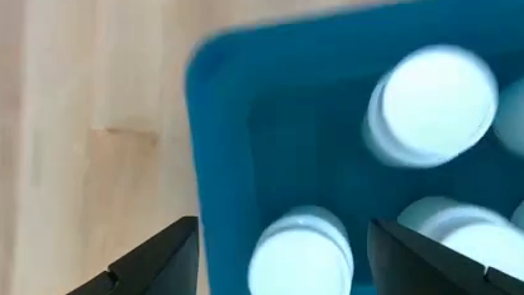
<question>The gripper tips — how far from the teal-blue basket near 282,77?
(1) 82 mm
(2) 117 mm</question>
<answer>(2) 117 mm</answer>
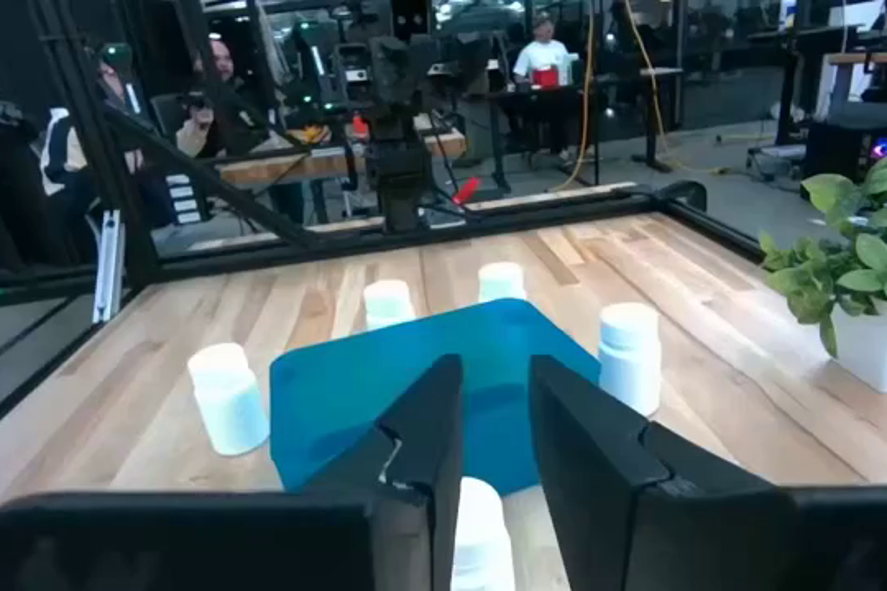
<question>The gripper tips — how far from the bottle near 631,347?
(1) 27 mm
(2) 56 mm
(3) 119 mm
(4) 251 mm</question>
<answer>(4) 251 mm</answer>
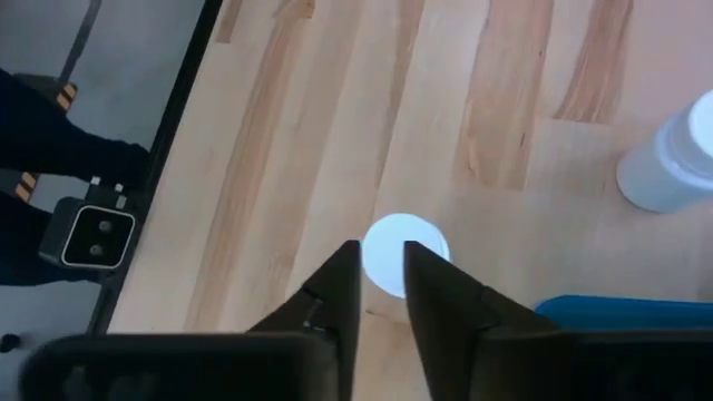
<question>The gripper tips — how far from the white pill bottle near 664,168?
(1) 197 mm
(2) 139 mm</question>
<answer>(2) 139 mm</answer>
